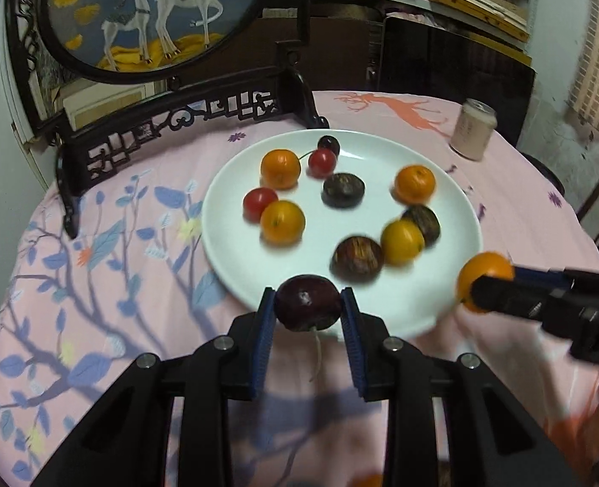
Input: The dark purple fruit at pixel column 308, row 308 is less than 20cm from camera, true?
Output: yes
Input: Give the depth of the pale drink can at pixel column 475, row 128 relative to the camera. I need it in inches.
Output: 11.9in
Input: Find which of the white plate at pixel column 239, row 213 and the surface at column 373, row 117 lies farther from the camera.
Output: the surface at column 373, row 117
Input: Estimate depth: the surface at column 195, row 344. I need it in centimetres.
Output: 16.8cm
